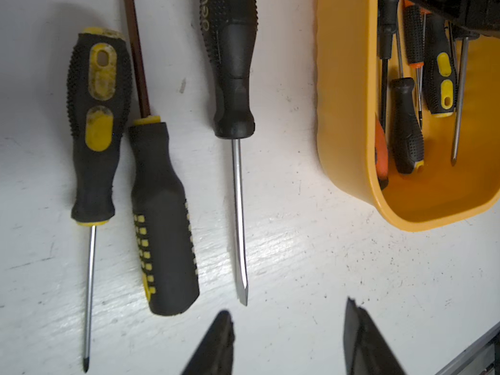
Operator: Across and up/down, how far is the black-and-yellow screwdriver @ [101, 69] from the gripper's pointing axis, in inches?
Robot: 3.2in to the left, 2.0in up
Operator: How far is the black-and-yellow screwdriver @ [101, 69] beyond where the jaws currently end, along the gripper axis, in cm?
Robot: 7.3cm
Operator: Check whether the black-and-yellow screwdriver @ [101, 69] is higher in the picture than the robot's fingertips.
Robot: yes
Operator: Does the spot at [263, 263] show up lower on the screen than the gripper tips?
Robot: no
